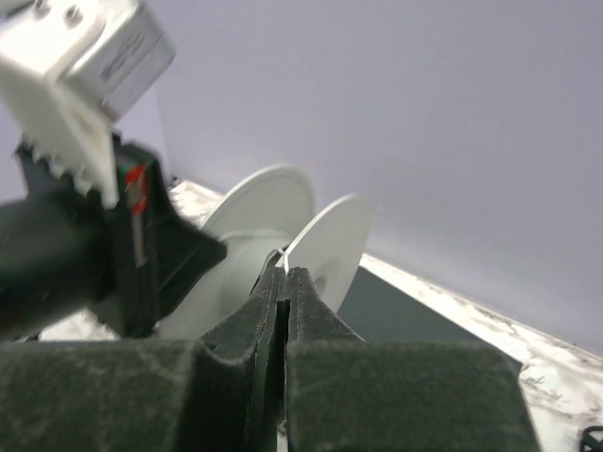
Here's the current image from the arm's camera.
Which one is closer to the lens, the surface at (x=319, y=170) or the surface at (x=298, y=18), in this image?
surface at (x=298, y=18)
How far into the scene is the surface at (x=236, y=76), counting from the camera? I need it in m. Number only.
0.666
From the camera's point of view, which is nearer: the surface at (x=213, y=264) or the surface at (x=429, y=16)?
surface at (x=213, y=264)
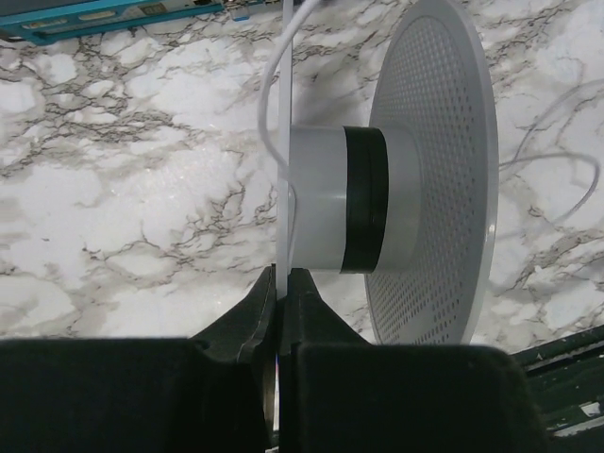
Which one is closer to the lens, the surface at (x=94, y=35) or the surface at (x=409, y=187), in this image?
surface at (x=409, y=187)
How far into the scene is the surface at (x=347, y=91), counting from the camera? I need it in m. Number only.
0.293
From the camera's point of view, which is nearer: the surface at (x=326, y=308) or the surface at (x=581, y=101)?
surface at (x=326, y=308)
